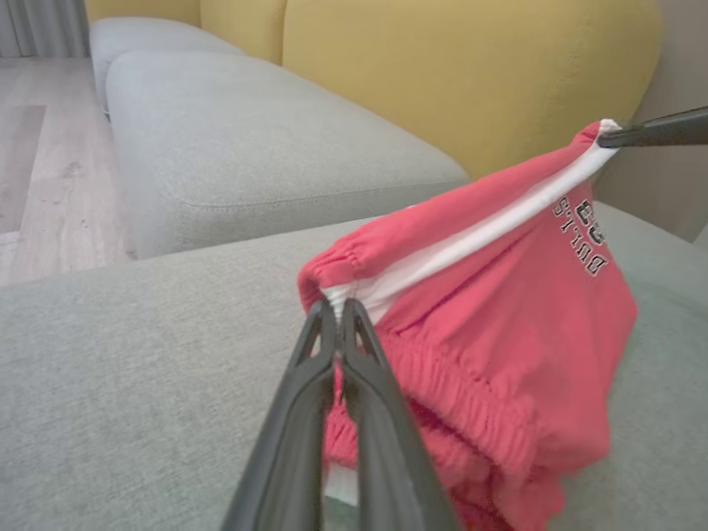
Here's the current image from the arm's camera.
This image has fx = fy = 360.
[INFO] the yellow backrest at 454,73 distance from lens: 29.1in
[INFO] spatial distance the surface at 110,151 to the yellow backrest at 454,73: 46.9in
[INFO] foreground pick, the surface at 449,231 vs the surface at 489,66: the surface at 449,231
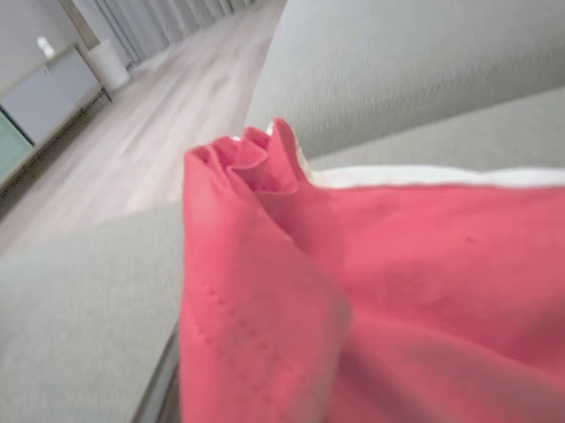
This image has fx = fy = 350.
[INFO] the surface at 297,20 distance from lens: 26.9in
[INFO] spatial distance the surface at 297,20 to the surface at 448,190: 24.1in
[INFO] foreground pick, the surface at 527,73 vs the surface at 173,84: the surface at 527,73
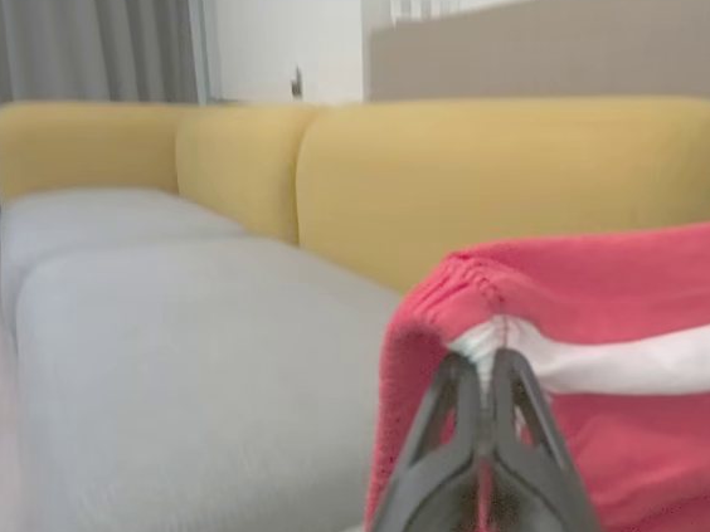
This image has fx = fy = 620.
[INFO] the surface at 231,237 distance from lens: 62.2in
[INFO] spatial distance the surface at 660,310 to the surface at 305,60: 86.8in
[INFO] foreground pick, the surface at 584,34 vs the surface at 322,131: the surface at 584,34
